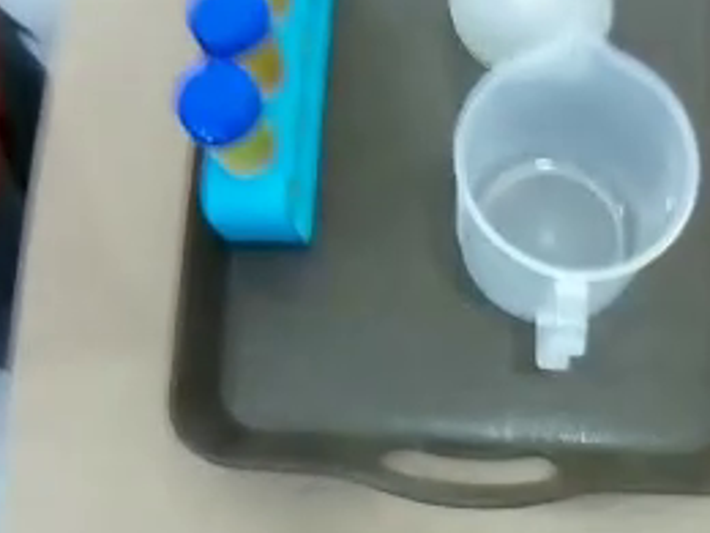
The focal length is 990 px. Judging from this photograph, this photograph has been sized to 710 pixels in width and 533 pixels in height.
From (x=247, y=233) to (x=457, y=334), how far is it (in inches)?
4.42

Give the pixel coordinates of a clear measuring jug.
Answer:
[577, 200]

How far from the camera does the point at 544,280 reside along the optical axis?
37.7 cm

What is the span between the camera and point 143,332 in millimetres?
496

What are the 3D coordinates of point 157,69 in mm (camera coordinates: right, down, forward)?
(-108, -109, 530)

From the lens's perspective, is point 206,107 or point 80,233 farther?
point 80,233

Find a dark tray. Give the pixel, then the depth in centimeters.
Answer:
[309, 419], 47.6 centimeters

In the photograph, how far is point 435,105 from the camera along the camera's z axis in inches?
19.98

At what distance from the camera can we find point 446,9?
0.521 metres

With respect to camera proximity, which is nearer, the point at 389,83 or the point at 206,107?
the point at 206,107

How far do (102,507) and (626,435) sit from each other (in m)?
0.262

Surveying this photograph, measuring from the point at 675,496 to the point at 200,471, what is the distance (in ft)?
0.767

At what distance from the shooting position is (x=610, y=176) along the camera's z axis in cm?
47.4

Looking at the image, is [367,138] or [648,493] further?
[367,138]

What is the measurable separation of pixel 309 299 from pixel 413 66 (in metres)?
0.134

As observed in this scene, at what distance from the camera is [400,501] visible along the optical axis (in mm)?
466

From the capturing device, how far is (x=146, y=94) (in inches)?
20.77

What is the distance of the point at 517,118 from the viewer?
16.83 inches

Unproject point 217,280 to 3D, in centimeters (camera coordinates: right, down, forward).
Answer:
(-6.8, 0.6, 48.6)
